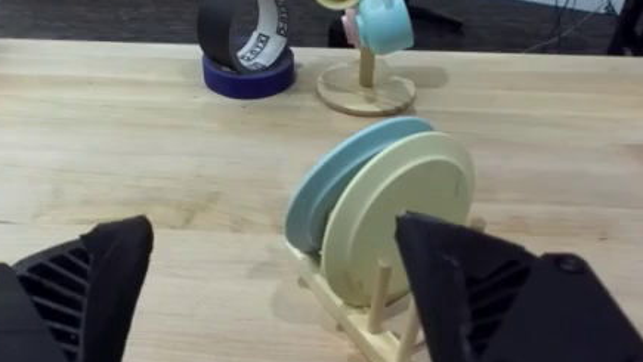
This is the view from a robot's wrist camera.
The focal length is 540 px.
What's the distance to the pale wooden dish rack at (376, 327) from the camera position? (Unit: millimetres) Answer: About 317 mm.
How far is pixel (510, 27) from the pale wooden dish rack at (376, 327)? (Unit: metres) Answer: About 2.808 m.
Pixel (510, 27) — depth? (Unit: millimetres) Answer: About 2829 mm.
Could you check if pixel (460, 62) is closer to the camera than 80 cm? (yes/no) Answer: Yes.
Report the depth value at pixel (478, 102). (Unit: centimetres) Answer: About 56.6 cm.
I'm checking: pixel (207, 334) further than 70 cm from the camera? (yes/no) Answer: No.
